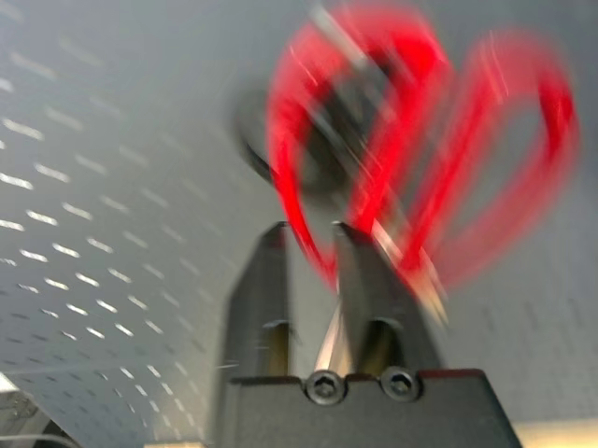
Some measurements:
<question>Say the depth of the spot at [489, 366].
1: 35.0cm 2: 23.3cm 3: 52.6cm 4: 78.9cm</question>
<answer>2: 23.3cm</answer>
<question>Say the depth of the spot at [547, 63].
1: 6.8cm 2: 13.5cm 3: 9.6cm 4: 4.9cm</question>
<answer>2: 13.5cm</answer>
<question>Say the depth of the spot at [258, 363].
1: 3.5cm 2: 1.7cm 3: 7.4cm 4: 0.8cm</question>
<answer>3: 7.4cm</answer>
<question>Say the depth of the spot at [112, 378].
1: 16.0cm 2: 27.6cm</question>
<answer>2: 27.6cm</answer>
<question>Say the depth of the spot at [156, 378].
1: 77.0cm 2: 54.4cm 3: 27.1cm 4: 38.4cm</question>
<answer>3: 27.1cm</answer>
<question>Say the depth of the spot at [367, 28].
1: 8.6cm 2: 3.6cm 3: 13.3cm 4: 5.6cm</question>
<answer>3: 13.3cm</answer>
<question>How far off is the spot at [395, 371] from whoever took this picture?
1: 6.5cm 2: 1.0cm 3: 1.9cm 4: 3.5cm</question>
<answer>1: 6.5cm</answer>
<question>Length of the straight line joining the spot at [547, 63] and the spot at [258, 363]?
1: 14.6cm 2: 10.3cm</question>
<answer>1: 14.6cm</answer>
